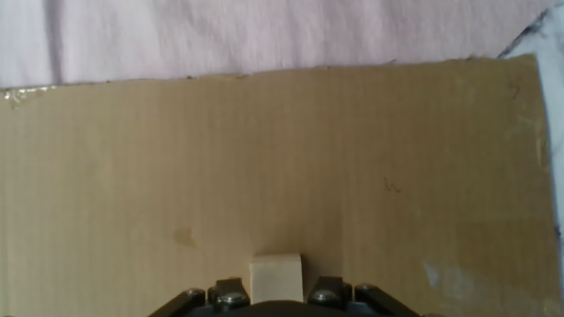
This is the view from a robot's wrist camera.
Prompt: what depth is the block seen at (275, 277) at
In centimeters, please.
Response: 28.1 centimetres

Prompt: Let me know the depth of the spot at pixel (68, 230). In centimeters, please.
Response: 30.9 centimetres

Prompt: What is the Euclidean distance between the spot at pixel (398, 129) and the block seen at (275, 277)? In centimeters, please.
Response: 12.5 centimetres

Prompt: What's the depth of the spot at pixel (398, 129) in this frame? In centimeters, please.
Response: 31.4 centimetres

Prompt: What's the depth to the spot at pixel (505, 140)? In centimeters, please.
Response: 31.5 centimetres

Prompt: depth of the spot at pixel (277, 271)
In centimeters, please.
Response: 28.1 centimetres

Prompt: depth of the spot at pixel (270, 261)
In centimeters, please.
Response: 28.3 centimetres

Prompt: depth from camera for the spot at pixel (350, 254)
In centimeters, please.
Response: 30.8 centimetres

